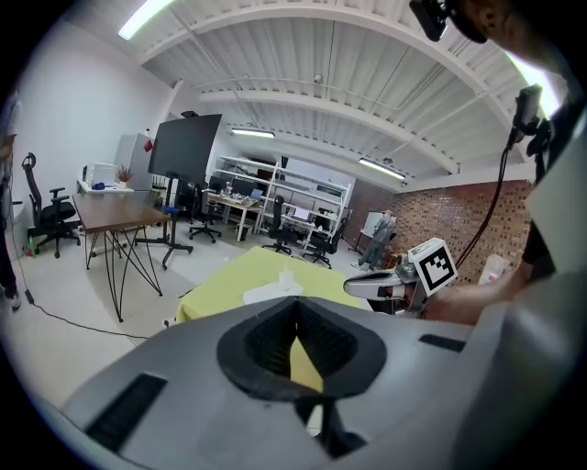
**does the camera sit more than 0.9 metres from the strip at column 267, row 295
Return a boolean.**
false

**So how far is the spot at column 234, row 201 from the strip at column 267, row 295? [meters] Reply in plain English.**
Roughly 2.83 metres in a straight line.

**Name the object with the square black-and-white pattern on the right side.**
It is a fiducial marker, attached to a handheld device.

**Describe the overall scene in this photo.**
This is a wide-angle view of a bright workspace with white walls, a ribbed white ceiling and strip lights. Tables, black office chairs and a white shelving unit stand around the room, with a yellow-green surface in the middle. Grey gripper parts fill the foreground, and a person's arm and another device with a black-and-white marker are on the right.

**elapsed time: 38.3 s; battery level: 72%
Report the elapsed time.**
38.3 s

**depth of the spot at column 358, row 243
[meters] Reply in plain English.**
It's 5.16 metres away.

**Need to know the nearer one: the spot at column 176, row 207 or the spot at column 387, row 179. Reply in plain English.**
The spot at column 176, row 207, I think.

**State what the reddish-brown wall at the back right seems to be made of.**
It seems to be made of brick.

